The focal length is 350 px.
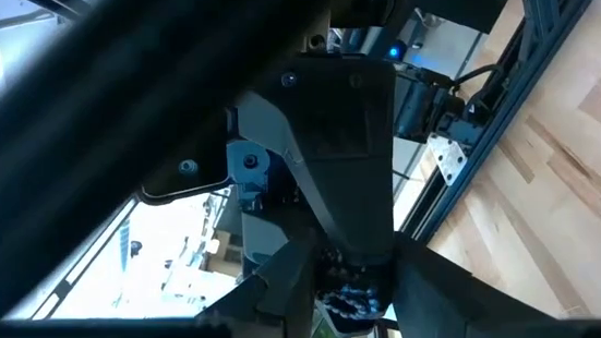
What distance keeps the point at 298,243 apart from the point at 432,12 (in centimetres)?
70.5

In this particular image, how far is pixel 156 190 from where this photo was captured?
6.23 inches

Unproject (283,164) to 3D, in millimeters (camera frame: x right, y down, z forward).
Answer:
(-8, -2, 163)

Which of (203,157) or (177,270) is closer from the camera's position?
(203,157)

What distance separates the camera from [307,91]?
0.123 meters

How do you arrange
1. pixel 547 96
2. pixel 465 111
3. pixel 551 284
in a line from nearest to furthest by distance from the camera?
pixel 551 284
pixel 547 96
pixel 465 111

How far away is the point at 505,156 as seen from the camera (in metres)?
0.418

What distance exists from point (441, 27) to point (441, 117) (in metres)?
3.068

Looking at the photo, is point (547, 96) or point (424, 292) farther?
point (547, 96)

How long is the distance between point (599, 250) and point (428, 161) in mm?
363

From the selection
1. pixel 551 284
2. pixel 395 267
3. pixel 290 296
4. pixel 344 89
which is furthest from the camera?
pixel 551 284

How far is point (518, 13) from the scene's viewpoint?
0.476 meters

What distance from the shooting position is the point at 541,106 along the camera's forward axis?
381 millimetres

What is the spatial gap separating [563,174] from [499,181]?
9.4cm

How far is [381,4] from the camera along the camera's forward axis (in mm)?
144

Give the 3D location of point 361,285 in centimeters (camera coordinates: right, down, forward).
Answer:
(1.7, 3.1, 9.4)

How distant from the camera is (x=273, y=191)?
166mm

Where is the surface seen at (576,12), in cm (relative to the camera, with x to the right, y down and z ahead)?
(29.1, -16.5, 36.0)

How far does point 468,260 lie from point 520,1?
0.363 meters

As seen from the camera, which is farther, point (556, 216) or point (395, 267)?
point (556, 216)

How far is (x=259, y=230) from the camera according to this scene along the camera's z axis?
0.153 meters

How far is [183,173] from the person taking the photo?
0.164 m
